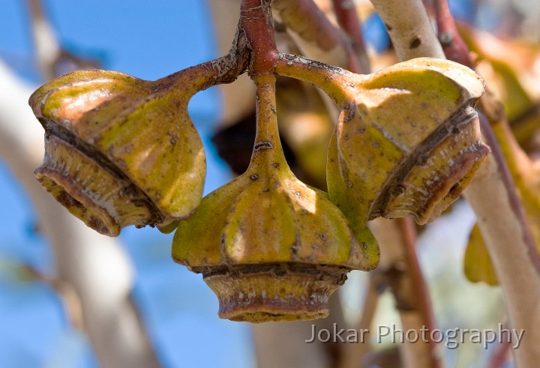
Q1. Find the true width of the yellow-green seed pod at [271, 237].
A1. Close to 30 mm.

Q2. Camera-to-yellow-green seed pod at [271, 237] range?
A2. Depth: 176 mm.

